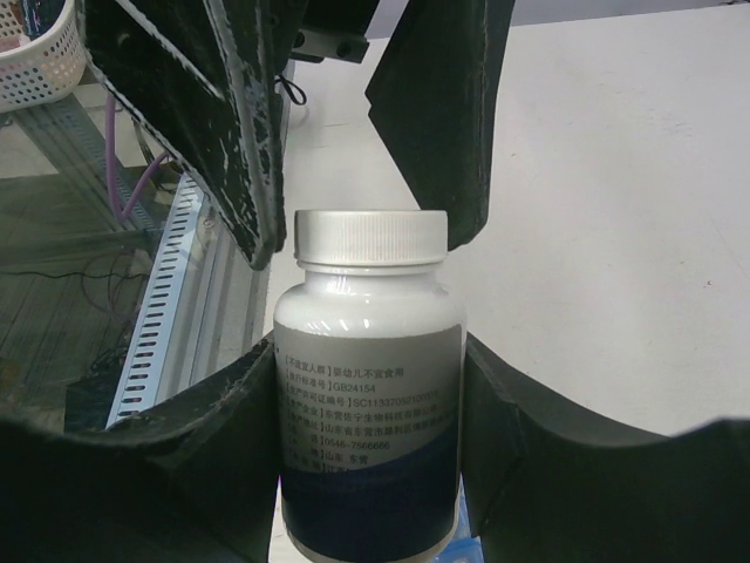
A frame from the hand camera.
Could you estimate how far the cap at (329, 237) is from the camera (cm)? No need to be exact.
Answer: 10
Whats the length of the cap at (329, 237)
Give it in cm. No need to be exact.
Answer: 4
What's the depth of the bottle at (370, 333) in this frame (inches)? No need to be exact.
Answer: 4
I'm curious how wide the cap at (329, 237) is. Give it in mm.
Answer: 12
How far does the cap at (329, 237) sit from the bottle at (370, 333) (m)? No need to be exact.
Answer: 0.02
